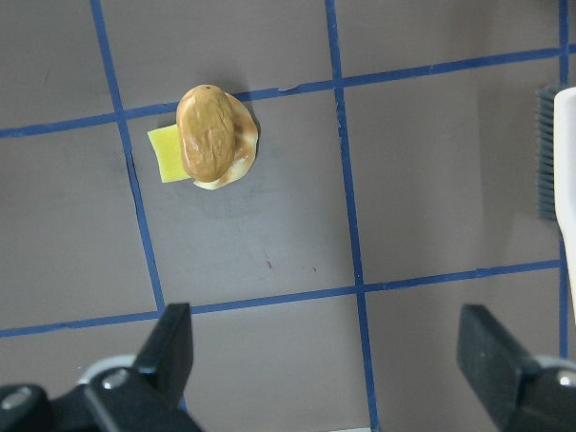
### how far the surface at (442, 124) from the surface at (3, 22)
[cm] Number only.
47.8

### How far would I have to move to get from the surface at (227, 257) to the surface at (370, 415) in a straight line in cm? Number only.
26.2

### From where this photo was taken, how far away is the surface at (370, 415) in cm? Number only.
54.0

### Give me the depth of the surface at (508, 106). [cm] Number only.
47.2

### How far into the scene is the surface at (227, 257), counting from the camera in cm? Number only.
50.8

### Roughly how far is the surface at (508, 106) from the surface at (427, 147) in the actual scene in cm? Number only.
9.6

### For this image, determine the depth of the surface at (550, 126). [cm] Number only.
47.6

